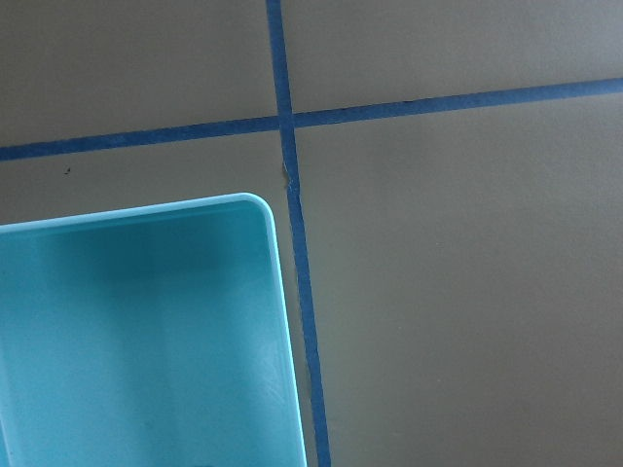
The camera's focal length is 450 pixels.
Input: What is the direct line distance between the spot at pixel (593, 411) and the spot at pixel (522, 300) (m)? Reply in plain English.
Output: Between the spot at pixel (593, 411) and the spot at pixel (522, 300), the distance is 0.109 m.
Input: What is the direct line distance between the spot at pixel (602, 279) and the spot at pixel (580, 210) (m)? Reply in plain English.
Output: Between the spot at pixel (602, 279) and the spot at pixel (580, 210), the distance is 0.057 m.
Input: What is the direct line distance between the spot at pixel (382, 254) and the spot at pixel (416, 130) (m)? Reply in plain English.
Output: Between the spot at pixel (382, 254) and the spot at pixel (416, 130), the distance is 0.094 m.
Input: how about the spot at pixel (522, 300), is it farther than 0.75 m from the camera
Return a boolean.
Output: False
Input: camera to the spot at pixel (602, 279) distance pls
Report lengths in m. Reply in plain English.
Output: The photo places the spot at pixel (602, 279) at a depth of 0.344 m.
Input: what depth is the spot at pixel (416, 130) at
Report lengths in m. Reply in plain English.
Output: The range from the camera to the spot at pixel (416, 130) is 0.329 m.
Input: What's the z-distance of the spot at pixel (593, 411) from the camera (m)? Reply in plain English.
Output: Measured from the camera, the spot at pixel (593, 411) is 0.354 m away.
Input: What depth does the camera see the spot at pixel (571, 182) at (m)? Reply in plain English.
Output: The estimated depth of the spot at pixel (571, 182) from the camera is 0.336 m.
